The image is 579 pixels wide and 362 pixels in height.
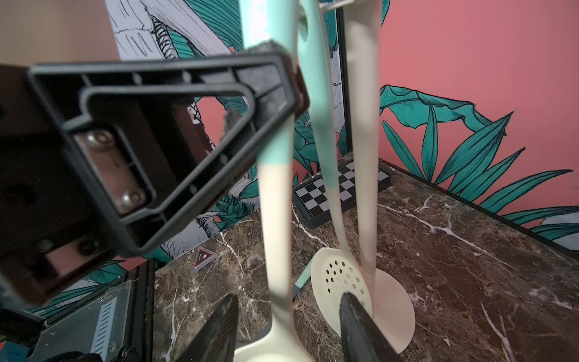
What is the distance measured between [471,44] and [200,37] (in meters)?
0.51

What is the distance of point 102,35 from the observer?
0.10m

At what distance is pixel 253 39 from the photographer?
62mm

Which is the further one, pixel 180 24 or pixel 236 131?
pixel 180 24

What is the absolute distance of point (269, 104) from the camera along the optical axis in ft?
0.20

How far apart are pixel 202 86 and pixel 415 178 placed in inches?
24.21

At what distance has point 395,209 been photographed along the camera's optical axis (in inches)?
19.24

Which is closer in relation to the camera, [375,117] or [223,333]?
[223,333]

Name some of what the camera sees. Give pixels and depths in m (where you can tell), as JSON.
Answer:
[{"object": "cream shaft", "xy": [275, 219], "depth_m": 0.084}, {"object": "chessboard", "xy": [341, 187]}]

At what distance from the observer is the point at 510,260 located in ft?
1.16

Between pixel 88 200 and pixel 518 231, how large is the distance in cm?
60.4

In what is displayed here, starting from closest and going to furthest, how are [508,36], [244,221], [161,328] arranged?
1. [508,36]
2. [161,328]
3. [244,221]

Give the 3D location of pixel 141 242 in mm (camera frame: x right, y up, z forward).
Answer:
(-53, -19, 75)

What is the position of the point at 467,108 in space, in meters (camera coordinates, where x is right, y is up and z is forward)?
(0.358, 0.144, 0.400)

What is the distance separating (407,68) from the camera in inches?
18.35

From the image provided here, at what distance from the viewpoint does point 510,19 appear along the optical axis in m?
0.30

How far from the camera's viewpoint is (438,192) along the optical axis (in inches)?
19.32

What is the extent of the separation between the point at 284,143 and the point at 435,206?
526 mm
